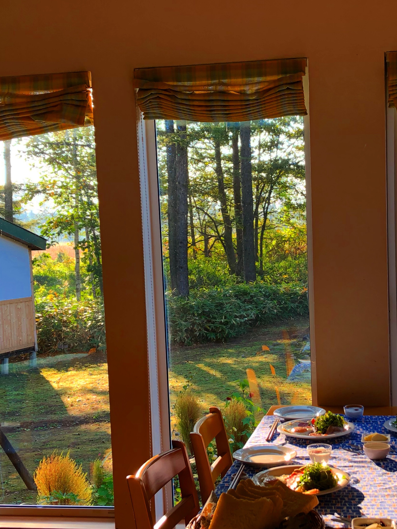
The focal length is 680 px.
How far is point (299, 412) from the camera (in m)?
2.762
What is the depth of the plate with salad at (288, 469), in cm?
181.6
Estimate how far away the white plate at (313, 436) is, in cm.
240.0
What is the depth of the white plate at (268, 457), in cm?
216.6
